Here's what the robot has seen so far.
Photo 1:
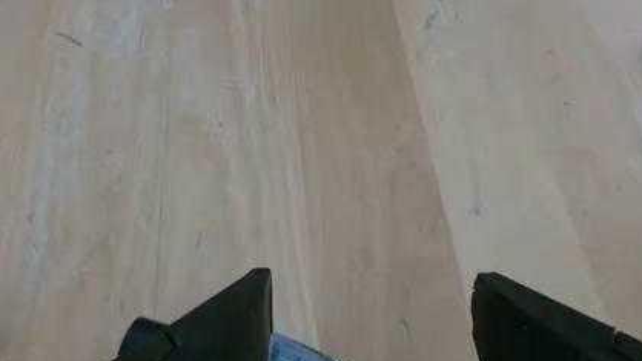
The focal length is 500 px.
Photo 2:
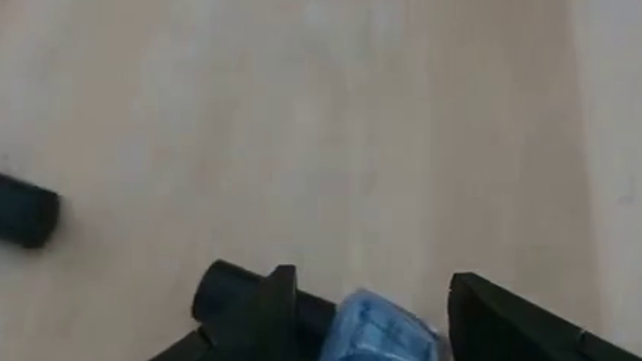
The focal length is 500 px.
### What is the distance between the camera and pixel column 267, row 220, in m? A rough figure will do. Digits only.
0.13

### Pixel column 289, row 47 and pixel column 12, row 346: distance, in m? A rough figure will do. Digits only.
0.11

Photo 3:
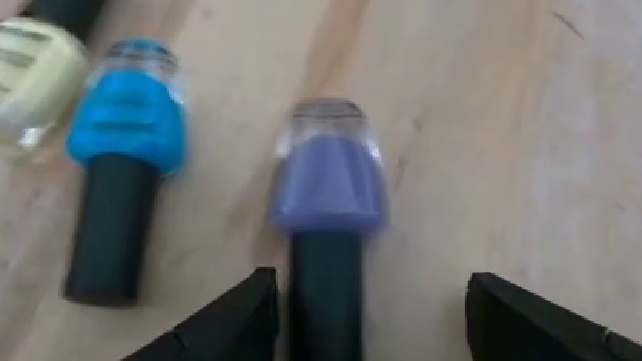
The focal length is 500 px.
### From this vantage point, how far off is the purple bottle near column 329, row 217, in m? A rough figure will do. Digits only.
0.10

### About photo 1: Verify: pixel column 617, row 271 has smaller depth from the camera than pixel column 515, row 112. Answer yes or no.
yes

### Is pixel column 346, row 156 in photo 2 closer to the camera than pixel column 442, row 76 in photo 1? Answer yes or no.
yes

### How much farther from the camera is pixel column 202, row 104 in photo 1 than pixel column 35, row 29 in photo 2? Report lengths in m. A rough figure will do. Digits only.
0.03

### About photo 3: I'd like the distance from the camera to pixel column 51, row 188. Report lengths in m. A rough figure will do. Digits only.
0.12

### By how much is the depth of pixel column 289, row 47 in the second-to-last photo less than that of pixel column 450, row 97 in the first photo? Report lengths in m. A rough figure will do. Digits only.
0.04

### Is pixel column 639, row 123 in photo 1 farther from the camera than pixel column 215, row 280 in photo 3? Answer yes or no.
yes

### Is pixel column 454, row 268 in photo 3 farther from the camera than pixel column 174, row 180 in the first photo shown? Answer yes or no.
no

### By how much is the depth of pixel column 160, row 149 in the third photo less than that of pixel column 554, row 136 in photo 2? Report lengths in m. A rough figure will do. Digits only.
0.04

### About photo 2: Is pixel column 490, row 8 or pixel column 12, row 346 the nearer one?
pixel column 12, row 346

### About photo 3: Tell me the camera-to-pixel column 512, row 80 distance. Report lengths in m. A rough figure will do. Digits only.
0.13

